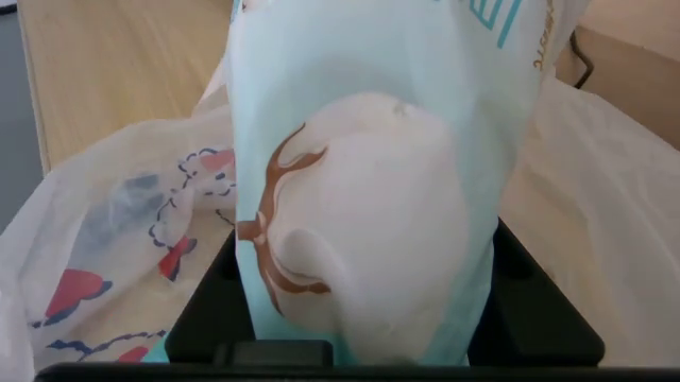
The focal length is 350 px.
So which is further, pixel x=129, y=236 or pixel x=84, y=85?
Pixel x=84, y=85
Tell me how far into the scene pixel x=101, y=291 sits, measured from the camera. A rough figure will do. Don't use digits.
Seventeen centimetres
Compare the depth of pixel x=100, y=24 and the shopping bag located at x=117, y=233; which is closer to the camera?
The shopping bag located at x=117, y=233
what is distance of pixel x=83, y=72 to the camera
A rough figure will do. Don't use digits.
Thirty-seven centimetres
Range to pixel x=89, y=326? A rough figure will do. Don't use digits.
Seventeen centimetres
